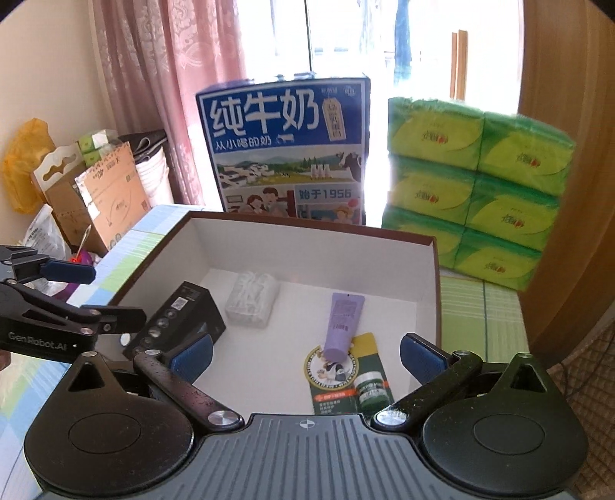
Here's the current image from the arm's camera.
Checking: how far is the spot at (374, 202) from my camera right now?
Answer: 0.436 meters.
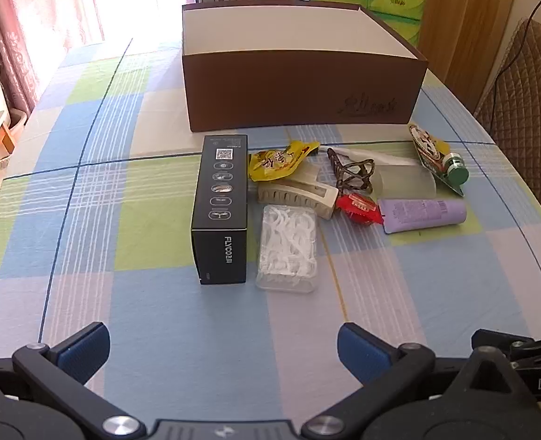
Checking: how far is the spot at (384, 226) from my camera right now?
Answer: 0.377 meters.
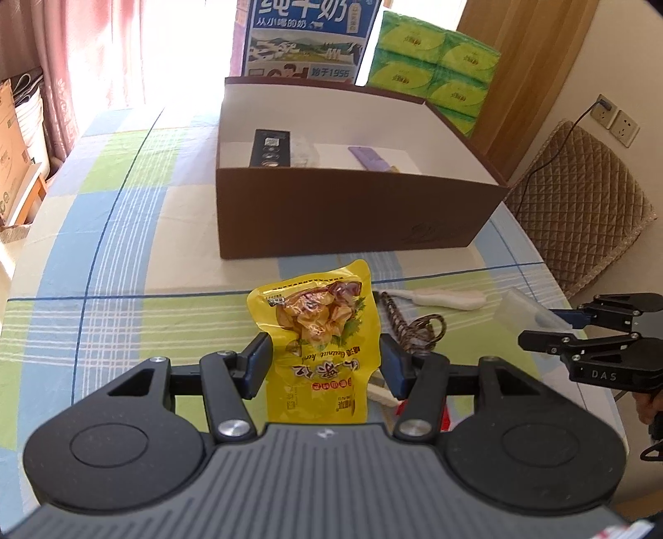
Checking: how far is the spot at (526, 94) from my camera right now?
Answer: 0.674 meters.
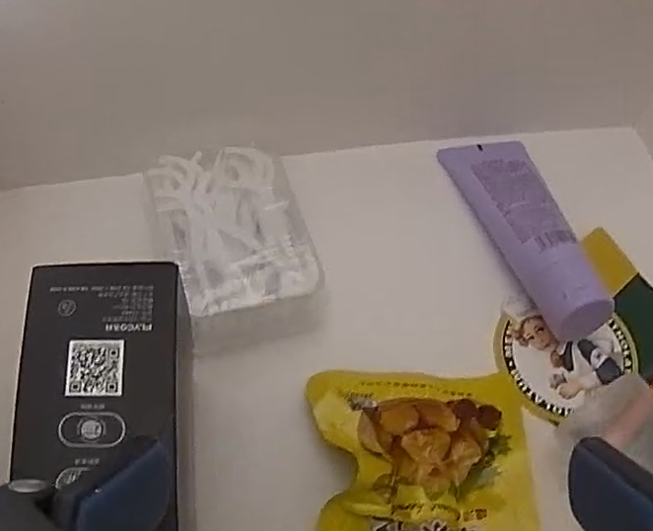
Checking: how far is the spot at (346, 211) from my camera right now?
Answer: 0.320 meters.
